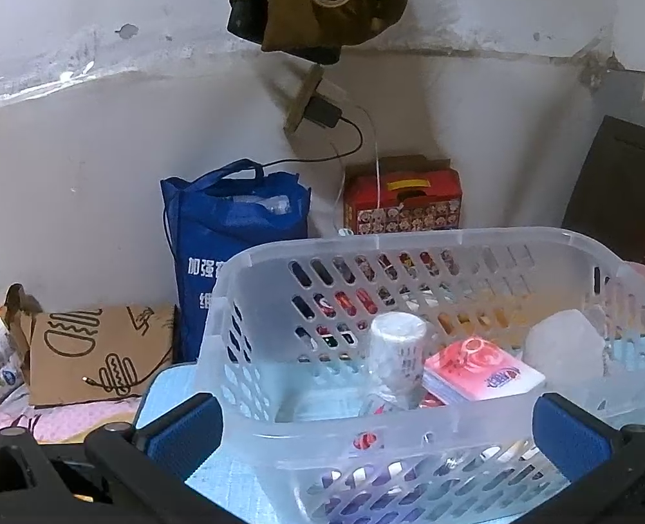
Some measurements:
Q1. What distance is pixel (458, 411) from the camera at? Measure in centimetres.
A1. About 19.8 cm.

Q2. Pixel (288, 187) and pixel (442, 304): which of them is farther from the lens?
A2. Pixel (288, 187).

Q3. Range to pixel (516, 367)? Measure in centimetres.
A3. About 30.1 cm.

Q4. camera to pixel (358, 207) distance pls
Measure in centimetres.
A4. About 96.9 cm.

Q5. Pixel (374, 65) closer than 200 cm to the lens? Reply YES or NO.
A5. YES.

